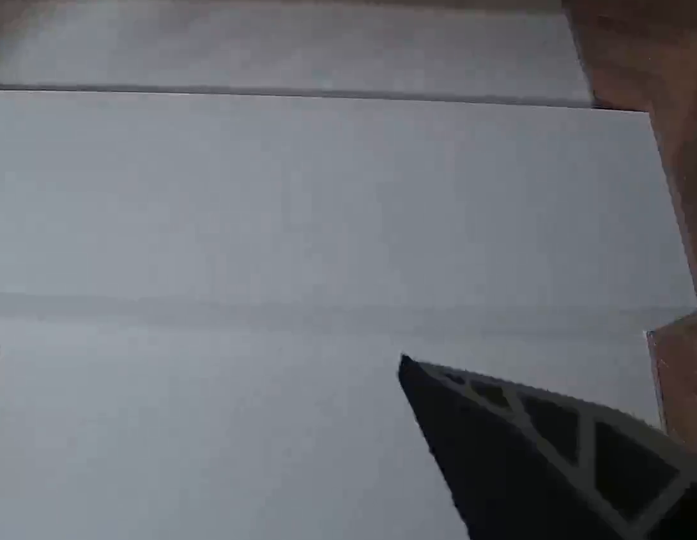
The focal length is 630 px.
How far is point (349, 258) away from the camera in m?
1.308

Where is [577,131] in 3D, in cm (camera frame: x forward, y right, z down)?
(151.2, 54.3, -31.7)

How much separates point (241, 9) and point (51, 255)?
0.947m

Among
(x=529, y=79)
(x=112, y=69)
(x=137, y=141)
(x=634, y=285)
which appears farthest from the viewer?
(x=529, y=79)

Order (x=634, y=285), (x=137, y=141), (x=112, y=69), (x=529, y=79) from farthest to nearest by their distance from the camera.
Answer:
(x=529, y=79) > (x=112, y=69) > (x=634, y=285) > (x=137, y=141)

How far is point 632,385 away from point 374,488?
2.114ft

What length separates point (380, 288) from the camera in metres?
1.300

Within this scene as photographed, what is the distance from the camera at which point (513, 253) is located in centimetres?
137.9

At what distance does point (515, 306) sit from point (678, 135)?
0.562 metres

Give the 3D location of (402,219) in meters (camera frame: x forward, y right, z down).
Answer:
(1.359, 0.122, -0.105)

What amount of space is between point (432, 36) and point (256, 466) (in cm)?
125.2

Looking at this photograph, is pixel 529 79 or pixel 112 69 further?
pixel 529 79

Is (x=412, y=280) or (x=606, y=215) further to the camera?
(x=606, y=215)

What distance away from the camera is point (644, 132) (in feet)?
5.073

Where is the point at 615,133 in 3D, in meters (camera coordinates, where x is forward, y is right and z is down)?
(1.532, 0.641, -0.315)

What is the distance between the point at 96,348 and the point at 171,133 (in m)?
0.514

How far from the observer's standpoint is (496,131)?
1471 millimetres

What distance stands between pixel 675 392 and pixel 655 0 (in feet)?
2.967

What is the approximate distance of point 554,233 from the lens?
4.636 ft

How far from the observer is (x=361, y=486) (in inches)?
53.40

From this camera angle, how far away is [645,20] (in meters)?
1.527

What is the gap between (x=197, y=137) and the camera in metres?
1.335

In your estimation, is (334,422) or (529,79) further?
(529,79)
